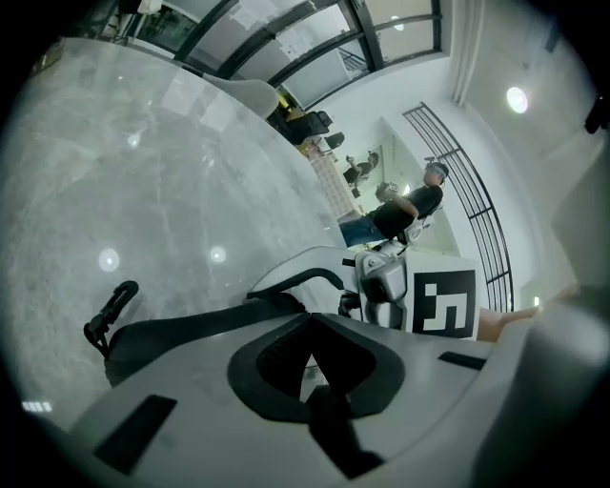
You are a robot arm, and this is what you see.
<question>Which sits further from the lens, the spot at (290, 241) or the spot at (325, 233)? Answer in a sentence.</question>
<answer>Of the spot at (325, 233) and the spot at (290, 241), the one with the larger depth is the spot at (325, 233).</answer>
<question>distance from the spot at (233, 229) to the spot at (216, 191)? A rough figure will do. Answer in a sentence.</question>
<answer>distance from the spot at (233, 229) to the spot at (216, 191) is roughly 6 cm</answer>
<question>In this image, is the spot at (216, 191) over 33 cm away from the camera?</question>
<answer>no</answer>
